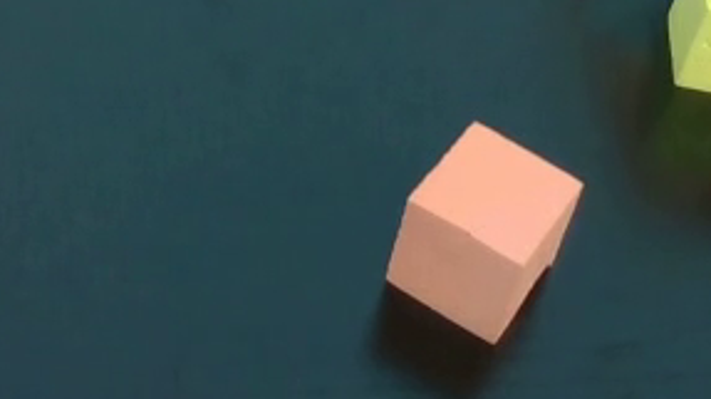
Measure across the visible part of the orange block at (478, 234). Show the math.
Physical size ≈ 5.1 cm
Edges: (435, 308), (526, 152)
Apparent size = √((526 - 435)² + (308 - 152)²) = 181 px
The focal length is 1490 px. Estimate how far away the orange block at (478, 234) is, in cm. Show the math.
Depth = focal length · physical size / apparent size = 1490 · 5.1 / 181 = 42.0 cm
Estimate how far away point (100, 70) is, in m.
0.459
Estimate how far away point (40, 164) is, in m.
0.427
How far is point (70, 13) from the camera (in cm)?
47.3
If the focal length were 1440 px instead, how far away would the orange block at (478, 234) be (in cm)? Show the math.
Depth = focal length · physical size / apparent size = 1440 · 5.1 / 181 = 40.6 cm
